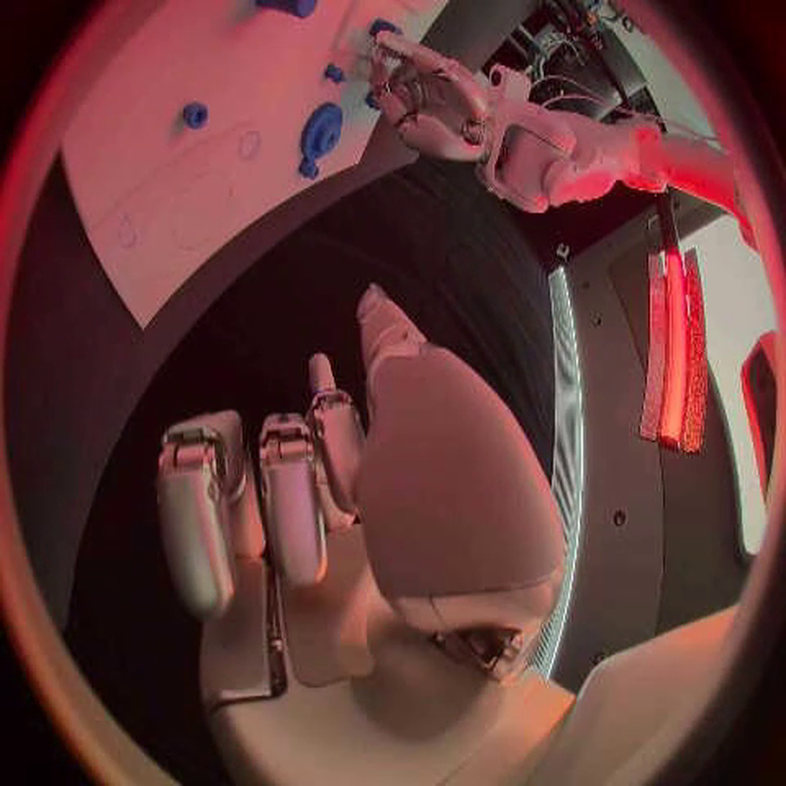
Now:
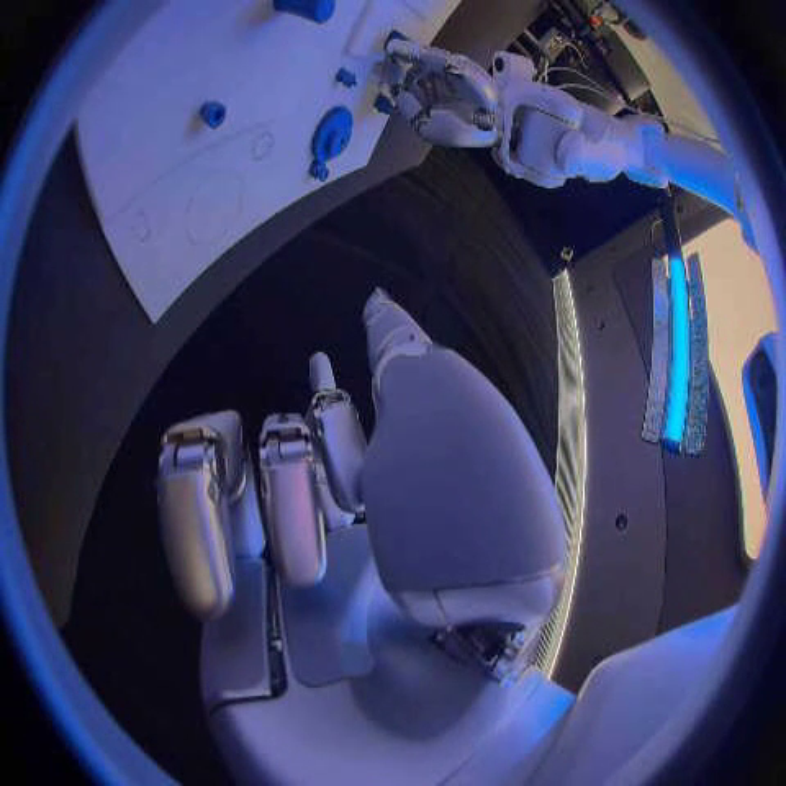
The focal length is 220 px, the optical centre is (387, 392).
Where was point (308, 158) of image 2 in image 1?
[297, 156]
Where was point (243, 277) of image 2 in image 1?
[233, 278]
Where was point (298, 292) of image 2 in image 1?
[290, 292]
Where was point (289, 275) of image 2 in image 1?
[280, 276]
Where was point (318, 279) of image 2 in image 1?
[310, 278]
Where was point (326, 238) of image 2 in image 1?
[318, 237]
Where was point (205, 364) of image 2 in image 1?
[196, 367]
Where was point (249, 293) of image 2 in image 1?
[240, 295]
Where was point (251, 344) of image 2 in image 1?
[242, 346]
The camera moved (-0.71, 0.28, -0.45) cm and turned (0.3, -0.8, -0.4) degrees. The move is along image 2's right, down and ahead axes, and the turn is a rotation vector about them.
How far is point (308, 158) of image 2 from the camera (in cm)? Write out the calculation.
Match in image 1: (297, 156)
Lens distortion: too large to triangulate
Depth ≈ 19.7 cm
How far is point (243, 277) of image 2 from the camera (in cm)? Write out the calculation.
Match in image 1: (233, 278)
Lens distortion: too large to triangulate
Depth ≈ 26.0 cm
